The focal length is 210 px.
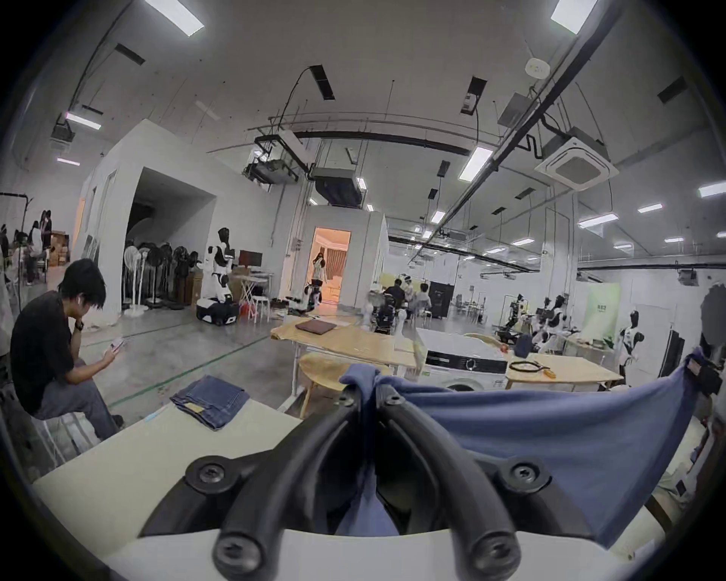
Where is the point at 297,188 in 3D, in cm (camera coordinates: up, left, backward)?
(294.1, 187.8, -555.7)

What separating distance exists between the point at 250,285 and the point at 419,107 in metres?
5.55

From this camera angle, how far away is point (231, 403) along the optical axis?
691mm

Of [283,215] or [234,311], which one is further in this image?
[283,215]

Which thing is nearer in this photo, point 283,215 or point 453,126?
point 453,126

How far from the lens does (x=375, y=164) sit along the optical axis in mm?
6896

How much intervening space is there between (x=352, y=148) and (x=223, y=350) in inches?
269.31

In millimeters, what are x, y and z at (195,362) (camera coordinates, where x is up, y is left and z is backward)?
(-773, 1806, -1776)

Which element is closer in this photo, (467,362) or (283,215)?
(467,362)

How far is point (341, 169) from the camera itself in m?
4.62

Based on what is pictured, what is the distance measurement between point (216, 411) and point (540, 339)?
5.19 meters

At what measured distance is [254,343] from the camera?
9.021 ft

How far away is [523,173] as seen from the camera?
15.752 feet

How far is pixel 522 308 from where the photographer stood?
542.3cm

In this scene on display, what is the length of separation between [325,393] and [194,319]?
106.83 inches

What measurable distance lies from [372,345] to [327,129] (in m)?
6.23

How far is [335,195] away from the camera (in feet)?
17.69

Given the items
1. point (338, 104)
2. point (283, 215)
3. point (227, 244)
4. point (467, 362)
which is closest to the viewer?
point (467, 362)

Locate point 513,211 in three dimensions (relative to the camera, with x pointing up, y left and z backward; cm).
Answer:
(338.4, -635.1, -729.9)

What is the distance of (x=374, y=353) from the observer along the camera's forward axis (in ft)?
4.45

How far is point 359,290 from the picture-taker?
6.24 metres

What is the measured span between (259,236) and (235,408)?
559.8 centimetres

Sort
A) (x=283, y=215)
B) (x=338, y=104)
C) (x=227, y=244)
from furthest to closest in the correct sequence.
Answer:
(x=283, y=215), (x=338, y=104), (x=227, y=244)
